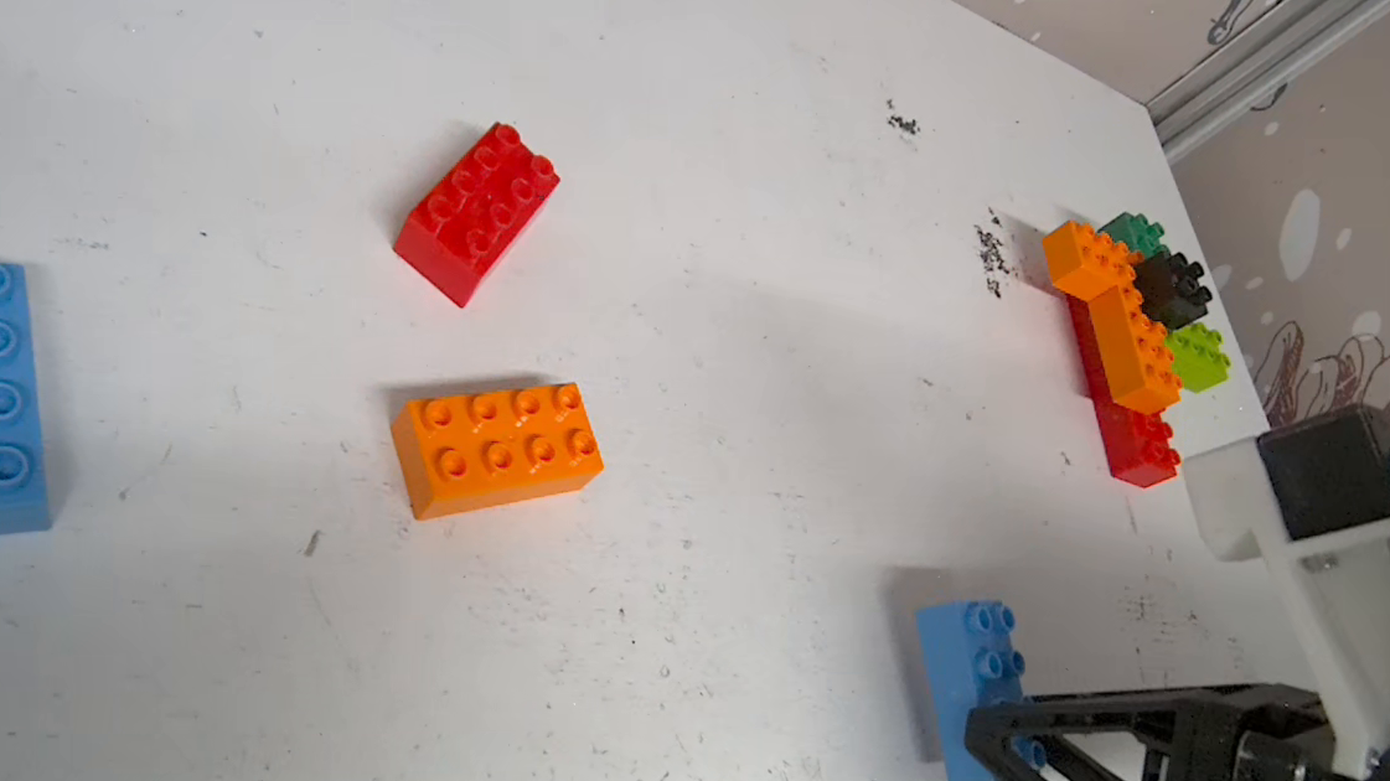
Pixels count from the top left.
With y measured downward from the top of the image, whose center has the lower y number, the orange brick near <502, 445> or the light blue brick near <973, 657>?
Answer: the orange brick
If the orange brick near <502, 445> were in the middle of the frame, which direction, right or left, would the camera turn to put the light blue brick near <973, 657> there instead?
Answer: right
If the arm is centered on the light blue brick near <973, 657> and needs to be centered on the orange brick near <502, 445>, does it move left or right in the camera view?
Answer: left
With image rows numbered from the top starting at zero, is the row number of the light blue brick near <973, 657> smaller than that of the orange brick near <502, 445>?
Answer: no
